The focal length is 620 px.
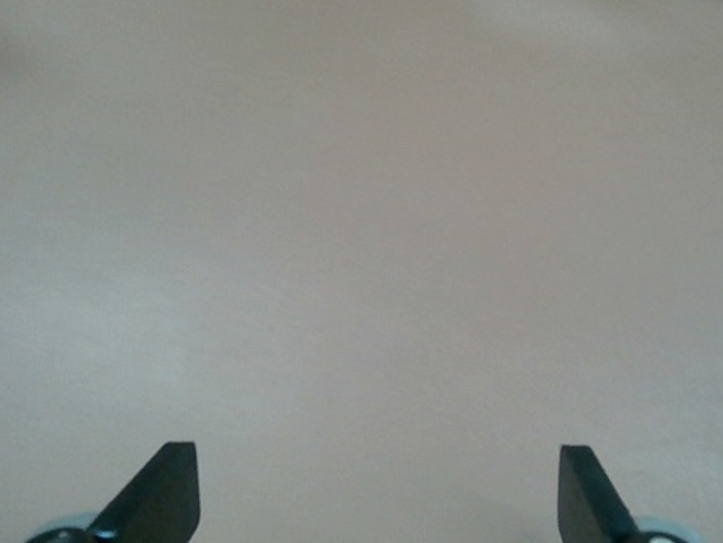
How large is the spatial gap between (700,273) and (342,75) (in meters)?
0.330

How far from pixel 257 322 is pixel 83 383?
0.425ft

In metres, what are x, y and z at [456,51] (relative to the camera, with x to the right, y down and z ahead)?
(0.083, -0.192, 0.523)

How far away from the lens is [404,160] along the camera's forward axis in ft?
1.603

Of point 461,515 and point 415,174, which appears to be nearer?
point 461,515

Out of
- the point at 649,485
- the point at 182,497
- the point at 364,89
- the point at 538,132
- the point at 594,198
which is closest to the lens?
the point at 182,497

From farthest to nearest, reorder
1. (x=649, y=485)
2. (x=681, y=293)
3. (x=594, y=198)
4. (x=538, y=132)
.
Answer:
1. (x=538, y=132)
2. (x=594, y=198)
3. (x=681, y=293)
4. (x=649, y=485)

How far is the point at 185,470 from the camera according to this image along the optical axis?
15.0cm

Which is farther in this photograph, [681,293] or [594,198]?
[594,198]

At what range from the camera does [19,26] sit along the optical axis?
60.8cm

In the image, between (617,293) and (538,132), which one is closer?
(617,293)

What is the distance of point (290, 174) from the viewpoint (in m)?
0.499

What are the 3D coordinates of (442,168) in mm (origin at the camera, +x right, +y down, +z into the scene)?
(64, -82, 480)

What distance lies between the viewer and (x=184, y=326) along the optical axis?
1.513 ft

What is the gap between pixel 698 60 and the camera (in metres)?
0.487

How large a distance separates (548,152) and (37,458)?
0.430 m

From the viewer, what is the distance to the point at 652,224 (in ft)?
1.434

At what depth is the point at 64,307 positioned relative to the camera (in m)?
0.481

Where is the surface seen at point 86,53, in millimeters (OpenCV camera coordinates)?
(-254, -203, 582)

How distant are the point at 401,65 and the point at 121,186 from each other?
25.5 cm

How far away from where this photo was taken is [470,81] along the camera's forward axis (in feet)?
1.671

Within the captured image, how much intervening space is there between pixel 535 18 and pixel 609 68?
83 millimetres

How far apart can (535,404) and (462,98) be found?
0.256m
